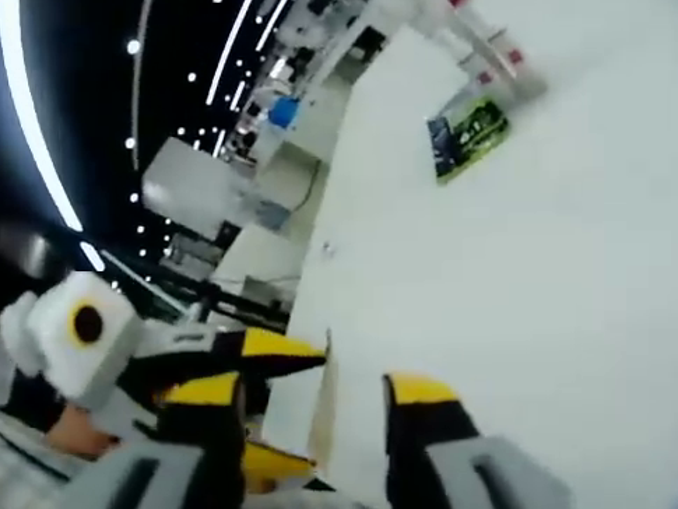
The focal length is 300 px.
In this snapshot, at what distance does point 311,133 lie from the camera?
274.4 centimetres

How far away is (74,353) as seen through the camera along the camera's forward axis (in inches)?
3.95

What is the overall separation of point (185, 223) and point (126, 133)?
1.85 metres

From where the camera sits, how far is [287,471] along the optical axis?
4.02 inches

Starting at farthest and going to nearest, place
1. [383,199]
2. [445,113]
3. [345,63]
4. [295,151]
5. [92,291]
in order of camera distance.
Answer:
[295,151]
[345,63]
[383,199]
[445,113]
[92,291]

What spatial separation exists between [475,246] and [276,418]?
1.364ft

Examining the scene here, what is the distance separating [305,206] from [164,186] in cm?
233.4

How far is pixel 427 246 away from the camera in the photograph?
313 mm

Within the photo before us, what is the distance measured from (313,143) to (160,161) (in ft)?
9.34

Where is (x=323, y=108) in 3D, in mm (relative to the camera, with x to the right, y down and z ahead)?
(-122, -1351, 2473)

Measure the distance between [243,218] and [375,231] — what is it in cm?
425.6

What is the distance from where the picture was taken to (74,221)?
2.15 metres

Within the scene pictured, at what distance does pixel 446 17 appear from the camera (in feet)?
0.67

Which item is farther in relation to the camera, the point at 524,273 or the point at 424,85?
the point at 424,85

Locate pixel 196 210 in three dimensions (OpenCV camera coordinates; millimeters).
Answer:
(-2222, -687, 4167)

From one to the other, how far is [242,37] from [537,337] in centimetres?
604.0

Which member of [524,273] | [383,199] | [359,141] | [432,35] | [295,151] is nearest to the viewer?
[524,273]

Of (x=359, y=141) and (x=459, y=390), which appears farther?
(x=359, y=141)

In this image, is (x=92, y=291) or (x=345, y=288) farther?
(x=345, y=288)

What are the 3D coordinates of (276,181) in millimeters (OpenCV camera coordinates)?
(-791, -933, 3579)

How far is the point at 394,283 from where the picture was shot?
336mm

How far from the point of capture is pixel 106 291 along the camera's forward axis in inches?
5.20

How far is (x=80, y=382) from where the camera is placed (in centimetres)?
9.9
